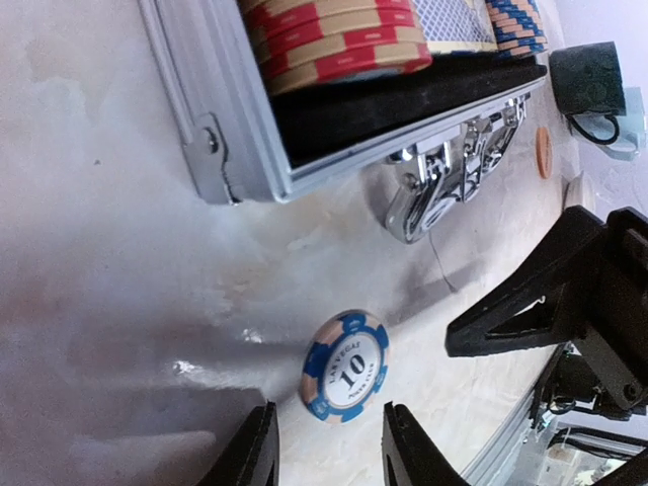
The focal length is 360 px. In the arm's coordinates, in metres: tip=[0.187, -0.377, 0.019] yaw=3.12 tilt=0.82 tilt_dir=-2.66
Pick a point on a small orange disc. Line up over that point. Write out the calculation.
Small orange disc: pixel (543, 139)
Spot straight below the gripper: (300, 403)
Gap right in the image ≈ 0.272 m
Gap up in the image ≈ 0.123 m
Image right, in the arm's axes = (cos(yaw), sin(yaw)) = (cos(3.12), sin(3.12)) = (-1.000, 0.022)
Image up, in the arm's axes = (-sin(yaw), cos(yaw)) = (-0.022, -1.000)
Move = gap right × image right + gap up × image up = 0.272 × (-1.000, 0.022) + 0.123 × (-0.022, -1.000) = (-0.275, -0.117) m
Target = tip + move = (0.187, -0.377) + (-0.275, -0.117) = (-0.088, -0.494) m
Length of the move = √((-0.275)² + (-0.117)²) = 0.299 m
Already lined up (within 0.02 m)? 0.299 ≥ 0.02, so no
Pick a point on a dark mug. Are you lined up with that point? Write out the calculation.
Dark mug: pixel (585, 71)
Spot straight below the gripper: (300, 403)
Gap right in the image ≈ 0.356 m
Gap up in the image ≈ 0.214 m
Image right, in the arm's axes = (cos(yaw), sin(yaw)) = (cos(3.12), sin(3.12)) = (-1.000, 0.022)
Image up, in the arm's axes = (-sin(yaw), cos(yaw)) = (-0.022, -1.000)
Move = gap right × image right + gap up × image up = 0.356 × (-1.000, 0.022) + 0.214 × (-0.022, -1.000) = (-0.361, -0.206) m
Target = tip + move = (0.187, -0.377) + (-0.361, -0.206) = (-0.174, -0.583) m
Length of the move = √((-0.361)² + (-0.206)²) = 0.416 m
Lined up (within 0.02 m)? 0.416 ≥ 0.02, so no
